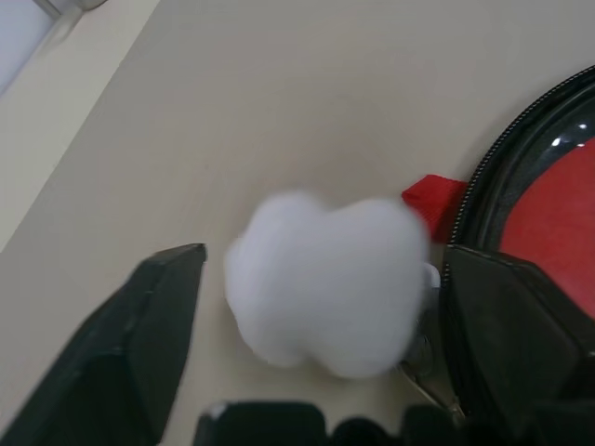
farther from camera (the spot at pixel x=449, y=400 vs the spot at pixel x=148, y=293): the spot at pixel x=449, y=400
the spot at pixel x=536, y=316 observed depth: 0.066 m
real distance the spot at pixel x=358, y=334 to the spot at pixel x=457, y=130: 0.091 m
the spot at pixel x=358, y=334 z-depth: 0.099 m
the spot at pixel x=563, y=270 depth: 0.106 m
